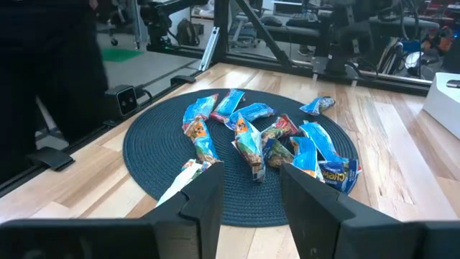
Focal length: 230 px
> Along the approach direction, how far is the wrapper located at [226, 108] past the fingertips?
31.8 centimeters
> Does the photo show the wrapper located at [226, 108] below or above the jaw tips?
above
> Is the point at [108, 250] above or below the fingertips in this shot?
below
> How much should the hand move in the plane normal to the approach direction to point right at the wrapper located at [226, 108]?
left: 2.0 centimeters, down: 5.5 centimeters
